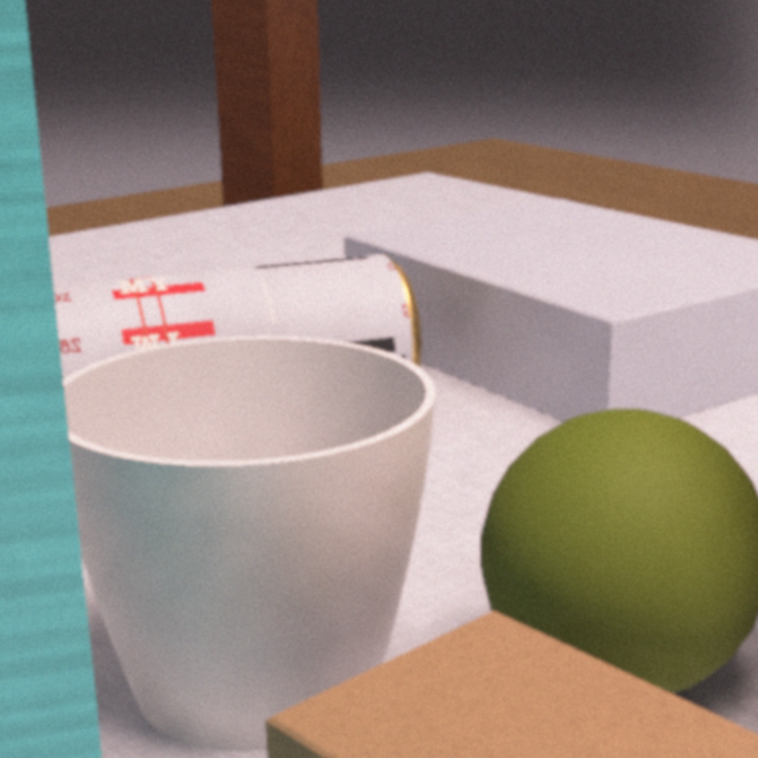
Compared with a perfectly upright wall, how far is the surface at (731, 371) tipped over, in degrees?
0 degrees

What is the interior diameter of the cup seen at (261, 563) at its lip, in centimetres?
8.0 cm

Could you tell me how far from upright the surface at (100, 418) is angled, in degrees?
7 degrees

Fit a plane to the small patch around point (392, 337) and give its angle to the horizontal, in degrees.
80 degrees

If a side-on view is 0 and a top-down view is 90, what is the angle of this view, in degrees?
19 degrees

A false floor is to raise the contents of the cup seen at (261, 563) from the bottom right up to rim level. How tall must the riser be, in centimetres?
6.9 cm

